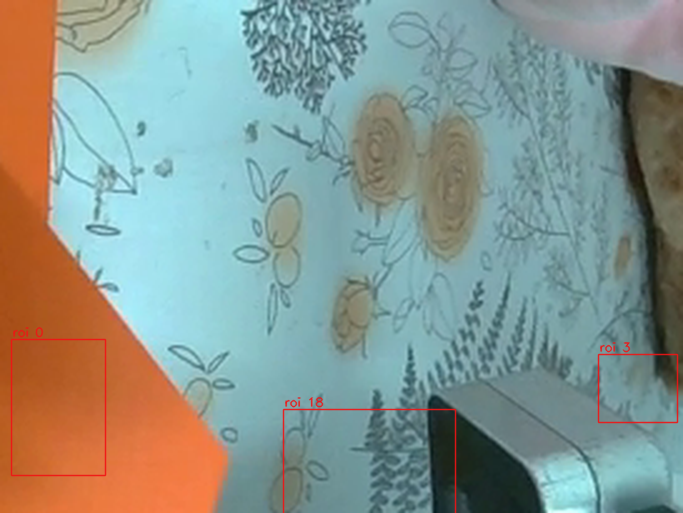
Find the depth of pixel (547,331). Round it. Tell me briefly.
Approximately 0.35 m.

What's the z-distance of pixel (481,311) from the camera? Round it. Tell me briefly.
Estimated at 0.30 m.

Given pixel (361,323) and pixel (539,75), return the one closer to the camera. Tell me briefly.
Pretty sure it's pixel (361,323).

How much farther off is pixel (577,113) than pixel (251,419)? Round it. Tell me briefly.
Pixel (577,113) is farther by 0.15 m.

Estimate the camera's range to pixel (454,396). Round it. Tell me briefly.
About 0.18 m.

